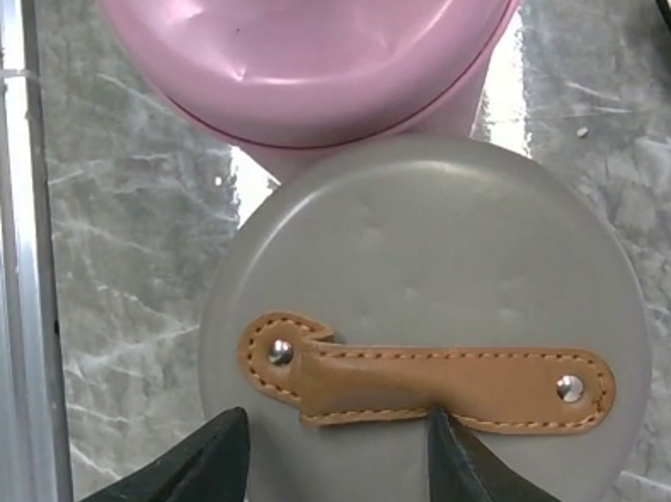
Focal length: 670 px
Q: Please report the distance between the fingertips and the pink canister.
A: It's 0.084 metres.
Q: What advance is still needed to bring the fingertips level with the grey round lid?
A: 0.031 metres from the fingertips.
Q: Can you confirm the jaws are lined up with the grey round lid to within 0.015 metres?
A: no
